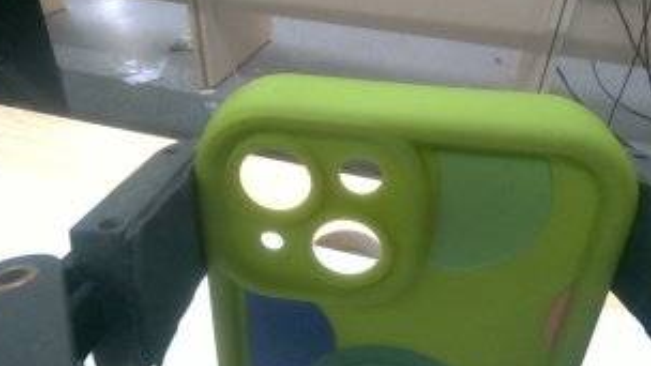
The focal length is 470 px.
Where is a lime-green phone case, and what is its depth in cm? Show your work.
Pixel: (418, 208)
Edge pixels: (204, 230), (628, 230)
Size in the image = 628 - 204 = 424 px
Physical size: about 7.5 cm
Depth = focal length * physical size / size in the image = 470 * 7.5 / 424 = 8.3 cm
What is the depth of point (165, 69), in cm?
191.5
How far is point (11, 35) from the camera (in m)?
1.218
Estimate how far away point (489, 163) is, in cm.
7.8
